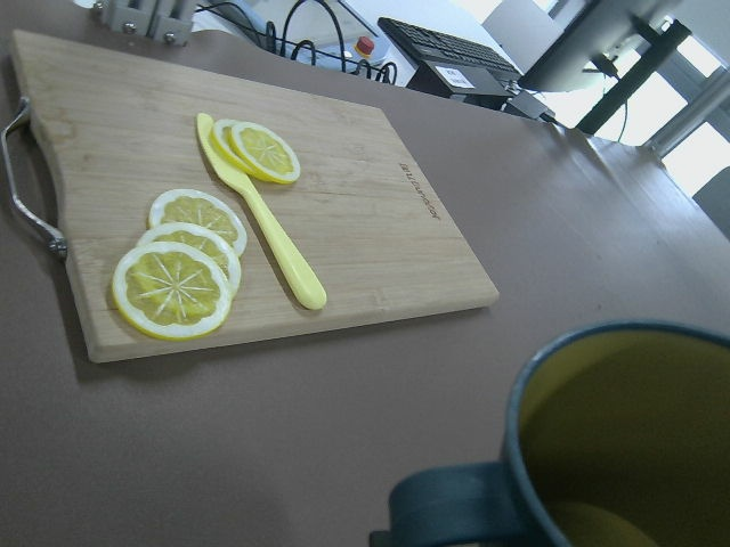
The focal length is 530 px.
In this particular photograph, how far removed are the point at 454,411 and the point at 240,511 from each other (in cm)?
17.0

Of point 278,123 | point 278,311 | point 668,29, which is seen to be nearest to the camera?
point 278,311

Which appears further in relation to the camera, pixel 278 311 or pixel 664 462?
pixel 278 311

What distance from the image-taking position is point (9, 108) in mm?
318

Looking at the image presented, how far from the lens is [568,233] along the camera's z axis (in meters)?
0.68

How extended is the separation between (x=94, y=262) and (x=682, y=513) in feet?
0.88

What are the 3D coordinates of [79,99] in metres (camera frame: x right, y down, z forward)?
(-0.178, -0.110, 0.330)

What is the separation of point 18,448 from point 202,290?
0.11 meters

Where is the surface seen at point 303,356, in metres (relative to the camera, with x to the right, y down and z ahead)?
(-0.038, 0.049, 0.324)

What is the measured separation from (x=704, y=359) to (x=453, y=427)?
0.779 feet

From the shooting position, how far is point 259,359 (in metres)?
0.30

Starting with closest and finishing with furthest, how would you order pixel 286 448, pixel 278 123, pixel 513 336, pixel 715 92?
pixel 286 448 → pixel 278 123 → pixel 513 336 → pixel 715 92

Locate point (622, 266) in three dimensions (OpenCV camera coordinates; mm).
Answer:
(345, -14, 713)

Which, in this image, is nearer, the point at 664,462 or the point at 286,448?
the point at 664,462

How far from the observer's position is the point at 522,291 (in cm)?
52.2

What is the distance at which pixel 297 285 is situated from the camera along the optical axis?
0.32 m

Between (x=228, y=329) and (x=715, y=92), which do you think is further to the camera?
(x=715, y=92)

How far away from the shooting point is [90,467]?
22.5 centimetres

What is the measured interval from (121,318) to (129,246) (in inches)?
1.83

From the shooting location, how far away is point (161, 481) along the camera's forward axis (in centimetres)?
23.7

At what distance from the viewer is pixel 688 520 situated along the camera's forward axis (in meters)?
0.16

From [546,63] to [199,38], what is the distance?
596 mm

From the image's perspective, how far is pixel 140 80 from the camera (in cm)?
37.3
